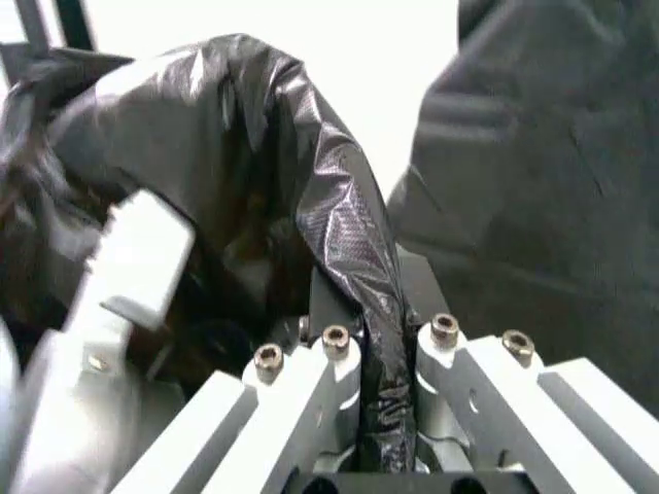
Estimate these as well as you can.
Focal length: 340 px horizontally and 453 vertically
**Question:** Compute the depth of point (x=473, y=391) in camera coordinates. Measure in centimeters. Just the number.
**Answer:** 7.8

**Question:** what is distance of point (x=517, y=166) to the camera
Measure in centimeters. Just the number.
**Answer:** 30.9

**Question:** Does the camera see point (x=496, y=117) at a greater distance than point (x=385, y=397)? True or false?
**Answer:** True

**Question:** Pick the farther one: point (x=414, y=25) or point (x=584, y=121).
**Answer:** point (x=414, y=25)

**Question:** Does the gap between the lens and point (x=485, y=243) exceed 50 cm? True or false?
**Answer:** False

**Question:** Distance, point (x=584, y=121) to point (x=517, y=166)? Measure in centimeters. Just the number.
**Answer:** 5.5

